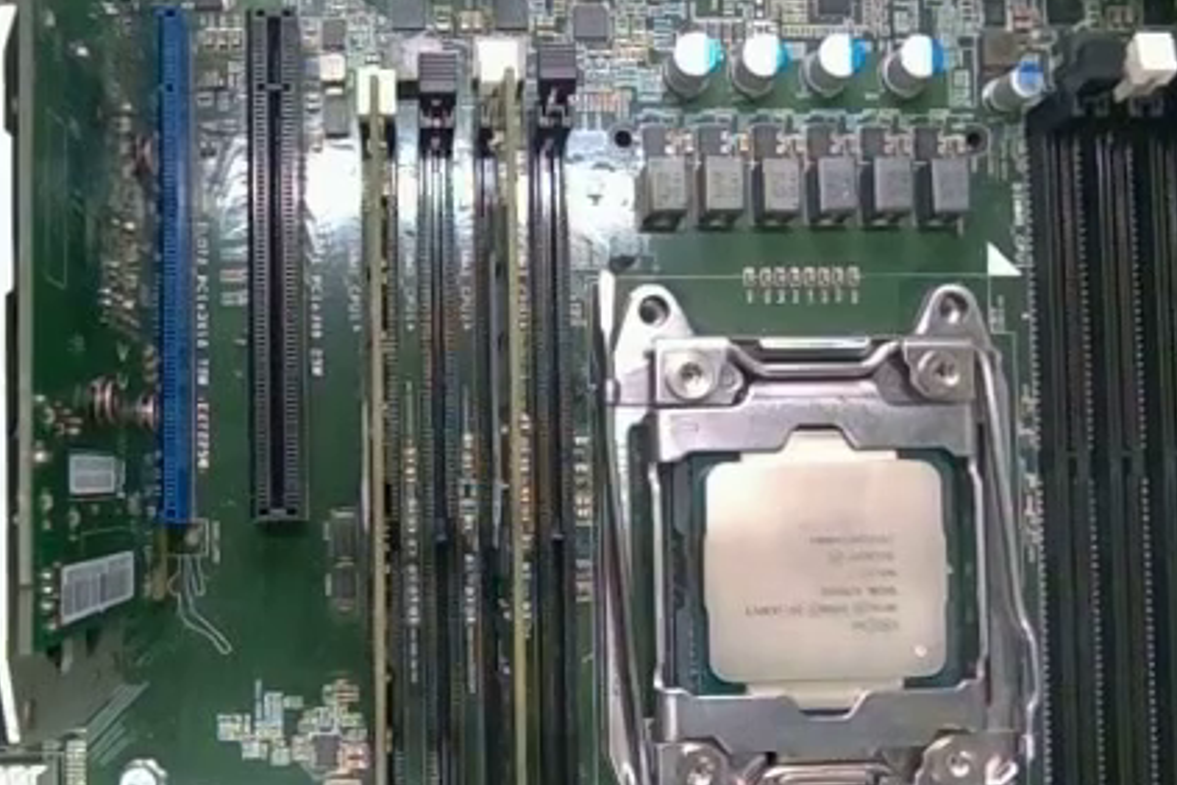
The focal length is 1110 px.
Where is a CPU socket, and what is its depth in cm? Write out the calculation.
Position in the image: (813, 633)
Edges: (595, 569), (1015, 554)
Size in pixels = √((1015 - 595)² + (569 - 554)²) = 420 px
Physical size ≈ 7.7 cm
Distance from the camera = focal length × physical size / size in pixels = 1110 × 7.7 / 420 = 20.4 cm
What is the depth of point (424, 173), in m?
0.198
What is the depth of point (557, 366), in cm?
20.0
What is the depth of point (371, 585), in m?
0.188
